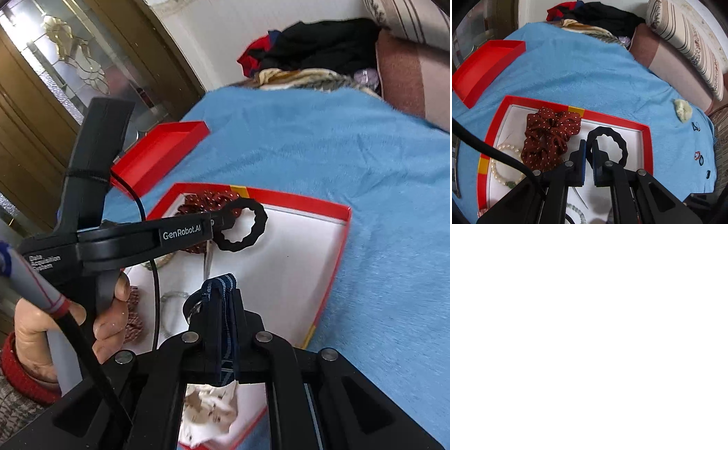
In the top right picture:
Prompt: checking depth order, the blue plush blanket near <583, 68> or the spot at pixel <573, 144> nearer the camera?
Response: spot at pixel <573, 144>

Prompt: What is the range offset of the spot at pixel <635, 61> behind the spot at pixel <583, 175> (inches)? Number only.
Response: 12.3

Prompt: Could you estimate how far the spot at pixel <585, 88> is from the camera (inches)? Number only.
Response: 8.4

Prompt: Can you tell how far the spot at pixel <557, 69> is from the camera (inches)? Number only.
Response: 8.6

